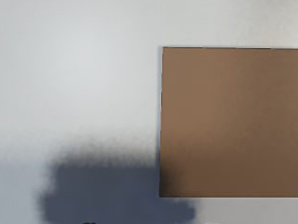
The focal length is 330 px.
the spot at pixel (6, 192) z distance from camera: 0.154 meters
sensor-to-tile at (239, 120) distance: 0.141 meters
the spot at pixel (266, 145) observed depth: 0.144 meters
